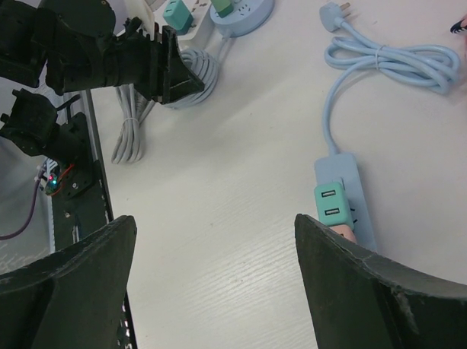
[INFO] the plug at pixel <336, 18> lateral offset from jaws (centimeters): right 16.2
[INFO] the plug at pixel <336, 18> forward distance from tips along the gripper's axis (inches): 14.6
